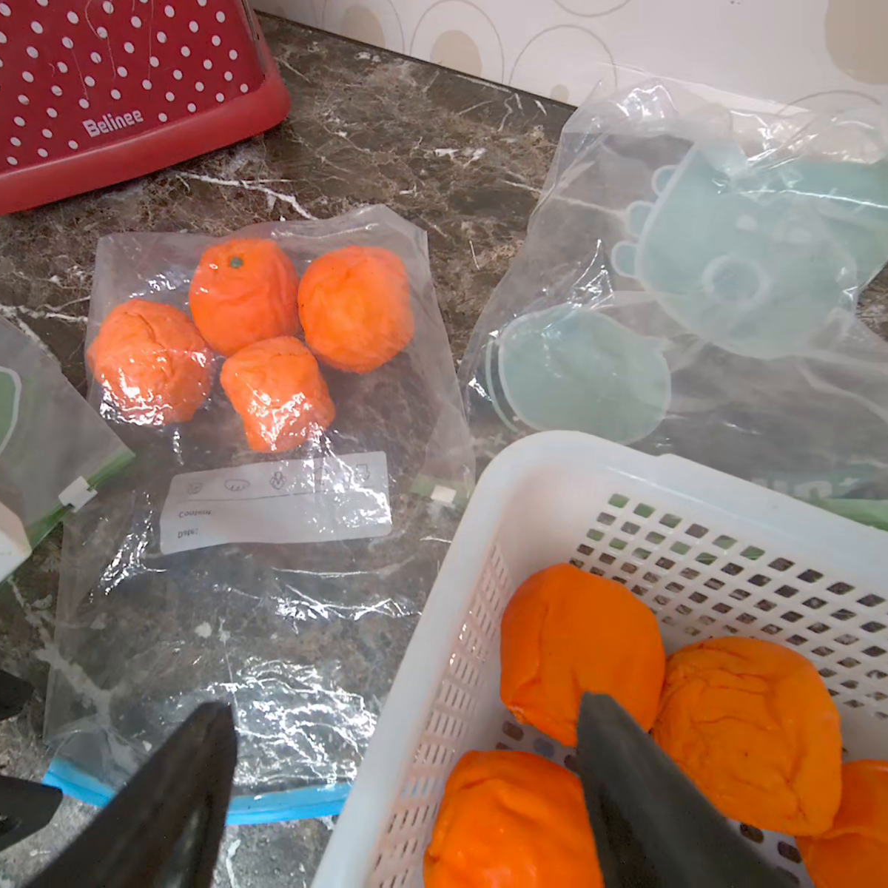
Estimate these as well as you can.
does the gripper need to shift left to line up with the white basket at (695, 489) Nope
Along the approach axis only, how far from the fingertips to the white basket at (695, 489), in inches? 4.0
